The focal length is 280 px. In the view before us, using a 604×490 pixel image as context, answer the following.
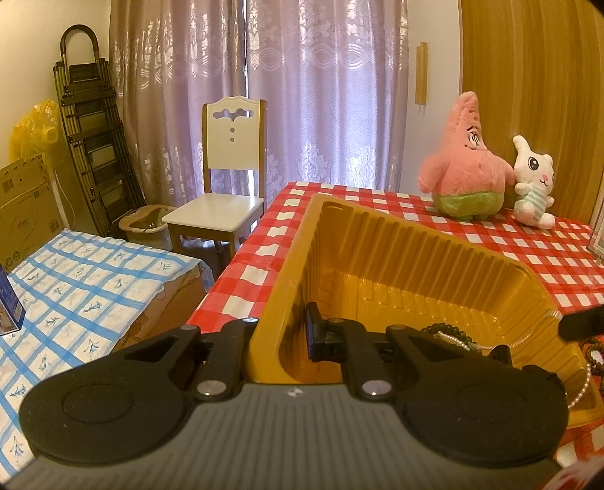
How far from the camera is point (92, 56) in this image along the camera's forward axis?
1.297 meters

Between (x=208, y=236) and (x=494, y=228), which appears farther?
(x=208, y=236)

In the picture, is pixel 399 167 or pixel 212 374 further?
pixel 399 167

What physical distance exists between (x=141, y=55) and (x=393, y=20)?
1.519 meters

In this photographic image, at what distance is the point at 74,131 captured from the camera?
4.157ft

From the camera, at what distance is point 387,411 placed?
1.99 inches

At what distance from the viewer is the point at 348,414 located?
2.00 inches

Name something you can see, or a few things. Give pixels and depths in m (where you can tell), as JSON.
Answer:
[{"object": "pink star plush", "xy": [464, 166], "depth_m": 0.418}, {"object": "white bunny plush", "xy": [534, 185]}, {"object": "white chair", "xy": [227, 181], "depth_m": 1.583}, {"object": "blue-checked covered box", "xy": [76, 287], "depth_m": 0.699}, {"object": "pearl strand", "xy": [588, 377]}, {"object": "yellow ribbed plastic tray", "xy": [298, 241], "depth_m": 0.188}]

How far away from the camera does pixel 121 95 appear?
4.998 feet

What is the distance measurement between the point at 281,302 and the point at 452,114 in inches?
20.66

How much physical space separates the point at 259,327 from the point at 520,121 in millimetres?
673

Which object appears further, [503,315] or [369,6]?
[369,6]

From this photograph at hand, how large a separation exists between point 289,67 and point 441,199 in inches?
45.75

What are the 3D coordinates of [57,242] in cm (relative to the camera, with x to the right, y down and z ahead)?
(-107.0, 1.8, 93.6)

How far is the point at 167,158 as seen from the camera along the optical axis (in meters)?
1.656

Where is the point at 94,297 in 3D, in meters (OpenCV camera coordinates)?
(-0.586, 0.175, 0.664)

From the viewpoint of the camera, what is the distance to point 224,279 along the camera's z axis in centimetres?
31.6

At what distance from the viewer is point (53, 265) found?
0.794 meters
